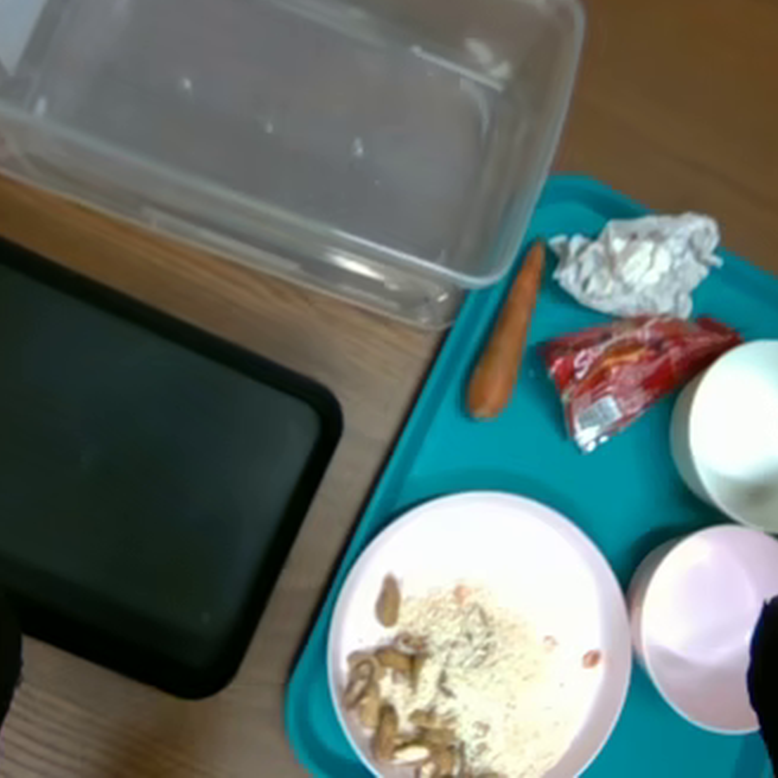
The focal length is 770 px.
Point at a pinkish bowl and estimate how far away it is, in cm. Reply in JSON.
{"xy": [708, 579], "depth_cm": 48.8}
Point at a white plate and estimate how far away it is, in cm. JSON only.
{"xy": [487, 539], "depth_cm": 47.8}
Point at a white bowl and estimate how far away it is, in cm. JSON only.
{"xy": [767, 432], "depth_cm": 49.2}
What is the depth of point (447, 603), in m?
0.467
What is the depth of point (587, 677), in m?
0.478
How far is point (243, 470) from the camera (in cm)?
46.6
